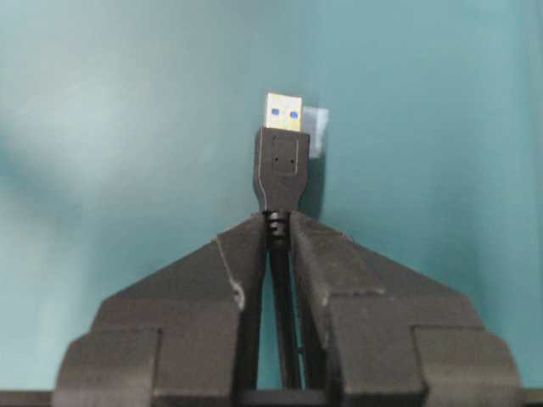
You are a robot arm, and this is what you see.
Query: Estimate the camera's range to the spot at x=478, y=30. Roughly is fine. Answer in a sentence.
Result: It's about 179mm away.
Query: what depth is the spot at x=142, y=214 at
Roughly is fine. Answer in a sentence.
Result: It's roughly 174mm from the lens.
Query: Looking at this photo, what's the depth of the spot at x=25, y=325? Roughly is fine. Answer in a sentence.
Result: I'd estimate 167mm.
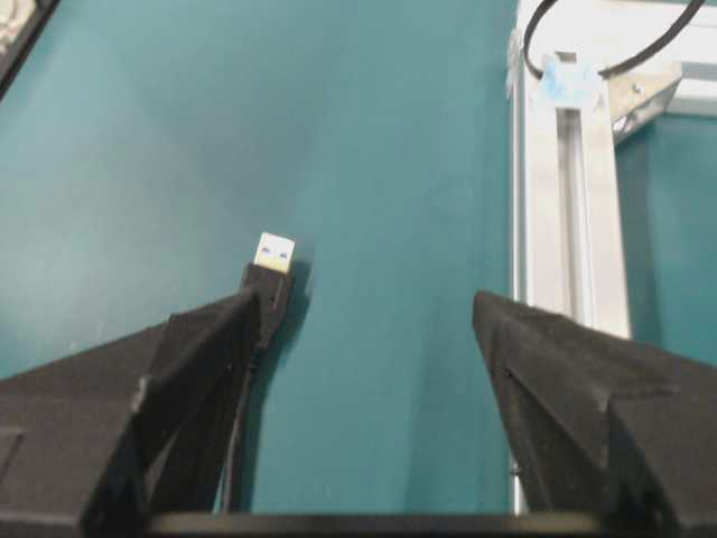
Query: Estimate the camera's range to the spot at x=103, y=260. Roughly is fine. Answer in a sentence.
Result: It's about 249mm away.
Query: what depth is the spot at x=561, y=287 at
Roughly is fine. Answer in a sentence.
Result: It's roughly 213mm from the lens.
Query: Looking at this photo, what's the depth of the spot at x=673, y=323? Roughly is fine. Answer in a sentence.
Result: I'd estimate 237mm.
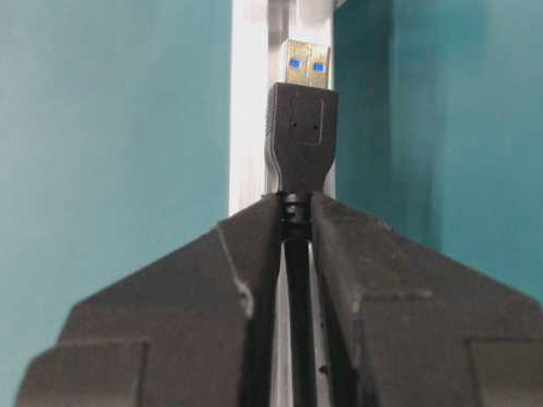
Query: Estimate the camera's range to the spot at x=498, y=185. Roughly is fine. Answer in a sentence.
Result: It's about 217mm away.
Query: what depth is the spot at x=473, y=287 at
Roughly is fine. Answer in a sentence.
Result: It's roughly 89mm from the lens.
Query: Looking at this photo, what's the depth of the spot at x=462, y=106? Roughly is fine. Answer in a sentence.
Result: I'd estimate 223mm.
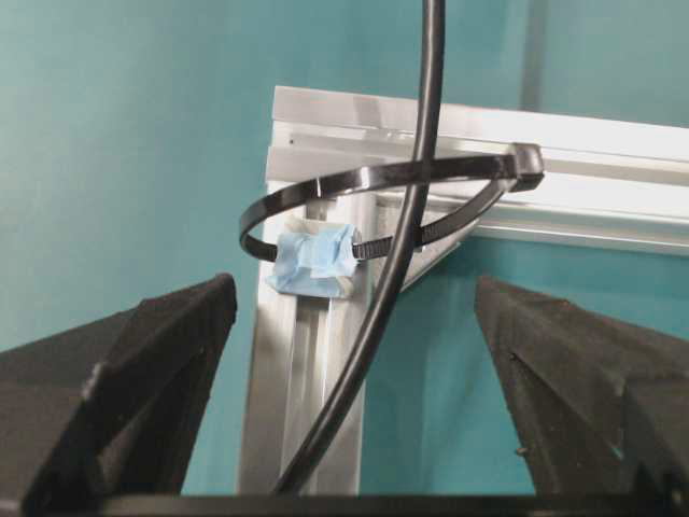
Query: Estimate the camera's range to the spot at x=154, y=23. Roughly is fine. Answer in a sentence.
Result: It's about 221mm away.
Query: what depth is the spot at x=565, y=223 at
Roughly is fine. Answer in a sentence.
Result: It's roughly 191mm from the lens.
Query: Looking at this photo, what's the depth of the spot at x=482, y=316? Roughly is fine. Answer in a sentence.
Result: I'd estimate 152mm.
